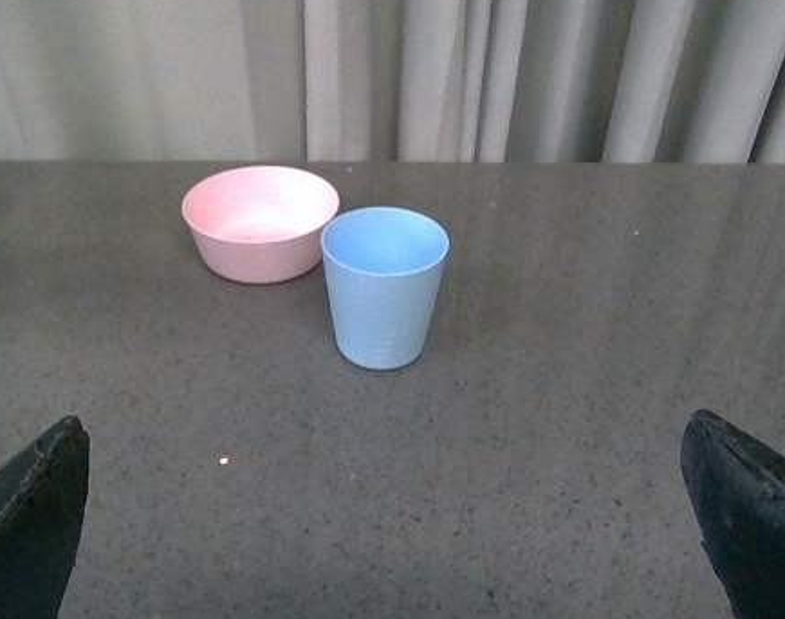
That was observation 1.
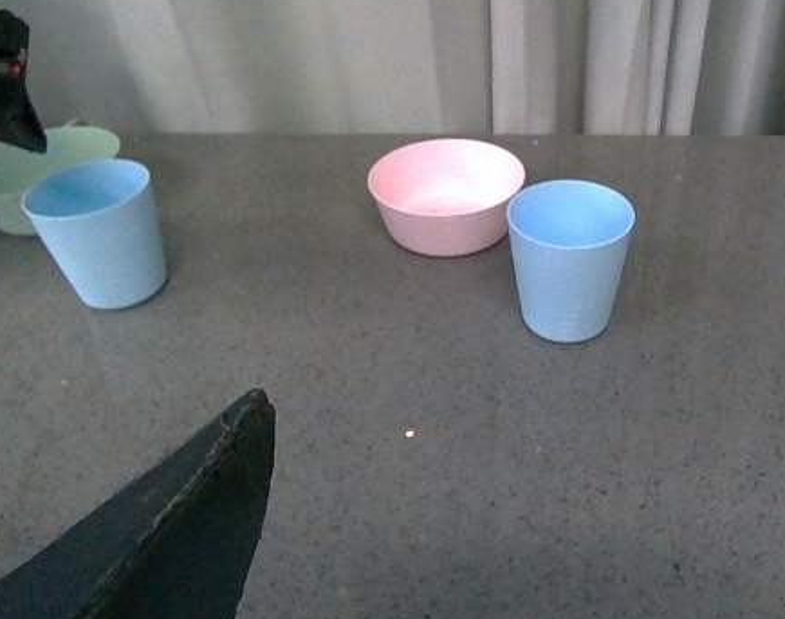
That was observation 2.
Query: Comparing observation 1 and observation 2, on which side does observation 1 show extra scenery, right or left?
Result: right
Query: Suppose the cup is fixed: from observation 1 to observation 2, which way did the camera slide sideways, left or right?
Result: left
